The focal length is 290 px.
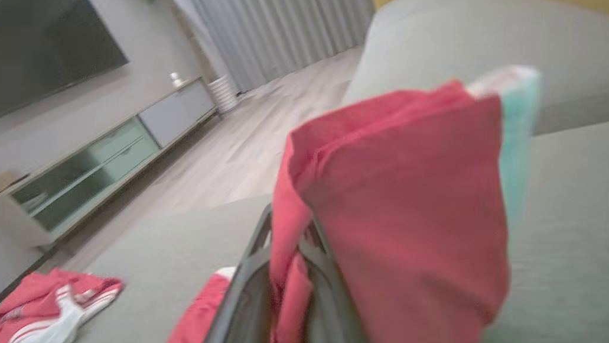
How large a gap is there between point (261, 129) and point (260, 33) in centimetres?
203.0

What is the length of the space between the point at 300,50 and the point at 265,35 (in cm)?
47.8

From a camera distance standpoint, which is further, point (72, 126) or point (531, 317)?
point (72, 126)

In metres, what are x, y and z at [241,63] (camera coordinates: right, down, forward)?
(-0.838, -1.422, 3.883)

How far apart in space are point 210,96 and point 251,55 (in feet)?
3.539

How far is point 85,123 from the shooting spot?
6.874 feet

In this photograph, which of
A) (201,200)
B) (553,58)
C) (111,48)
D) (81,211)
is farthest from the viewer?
(111,48)

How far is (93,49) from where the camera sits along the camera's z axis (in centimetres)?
220.8

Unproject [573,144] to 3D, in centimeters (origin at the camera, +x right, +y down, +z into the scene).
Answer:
(24.3, -2.5, 27.2)

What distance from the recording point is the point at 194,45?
123.68 inches

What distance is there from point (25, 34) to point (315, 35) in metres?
2.672

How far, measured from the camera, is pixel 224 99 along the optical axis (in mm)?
3287

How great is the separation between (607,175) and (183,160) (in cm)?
245.7

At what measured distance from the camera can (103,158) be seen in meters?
1.891

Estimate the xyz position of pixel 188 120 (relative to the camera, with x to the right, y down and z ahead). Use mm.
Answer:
(-1069, -471, 2654)

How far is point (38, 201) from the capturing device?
1.597 meters

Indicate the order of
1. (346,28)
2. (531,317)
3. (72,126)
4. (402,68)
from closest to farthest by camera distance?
(531,317)
(402,68)
(72,126)
(346,28)

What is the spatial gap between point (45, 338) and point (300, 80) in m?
2.996

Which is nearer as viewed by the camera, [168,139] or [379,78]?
[379,78]

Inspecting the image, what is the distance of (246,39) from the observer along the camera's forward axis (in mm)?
3698

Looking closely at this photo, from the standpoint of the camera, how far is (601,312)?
14.8cm

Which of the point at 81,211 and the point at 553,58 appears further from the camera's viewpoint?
the point at 81,211

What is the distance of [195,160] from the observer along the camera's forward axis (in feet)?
7.206
